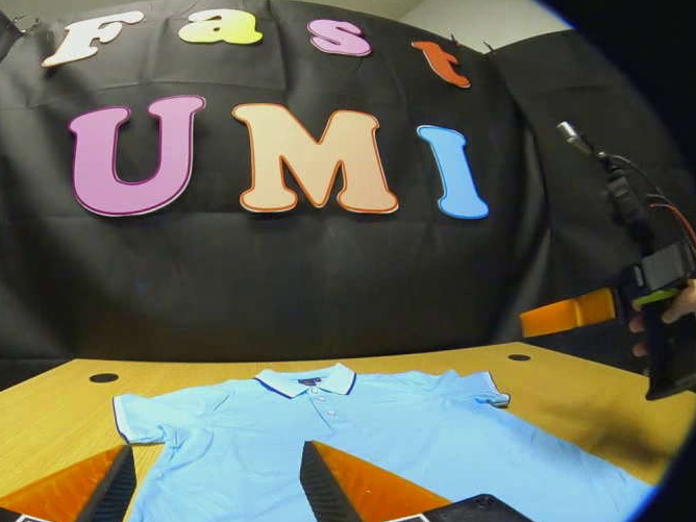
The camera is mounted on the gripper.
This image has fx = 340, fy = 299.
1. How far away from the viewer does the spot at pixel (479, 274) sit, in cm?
77.7 centimeters
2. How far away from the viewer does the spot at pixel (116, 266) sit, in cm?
52.1 centimeters
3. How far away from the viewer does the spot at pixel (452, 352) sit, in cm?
67.7 centimeters
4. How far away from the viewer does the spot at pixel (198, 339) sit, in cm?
57.1 centimeters
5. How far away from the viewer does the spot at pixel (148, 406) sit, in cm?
30.5 centimeters
